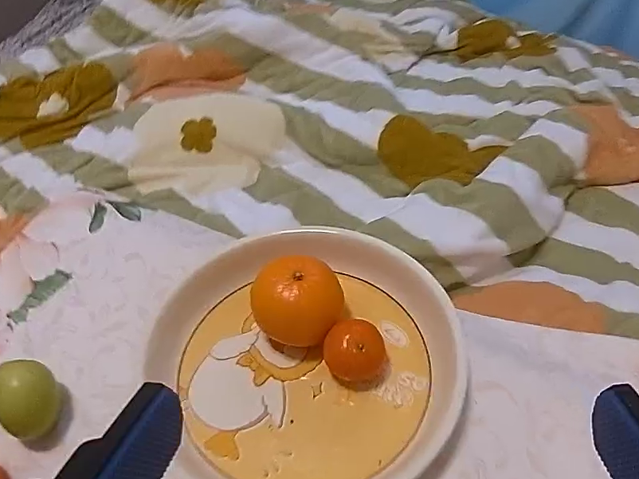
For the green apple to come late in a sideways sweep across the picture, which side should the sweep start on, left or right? right
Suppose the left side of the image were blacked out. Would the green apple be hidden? yes
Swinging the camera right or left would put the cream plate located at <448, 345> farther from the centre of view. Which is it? left
